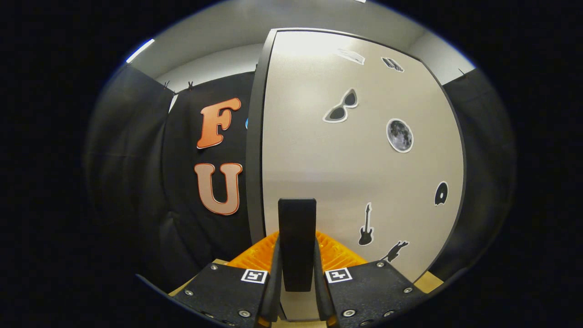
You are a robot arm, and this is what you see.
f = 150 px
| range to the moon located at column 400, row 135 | 14 cm |
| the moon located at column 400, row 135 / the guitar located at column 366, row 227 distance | 13 cm |
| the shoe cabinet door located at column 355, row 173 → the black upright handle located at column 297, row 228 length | 8 cm |
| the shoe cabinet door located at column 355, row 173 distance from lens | 14 cm |
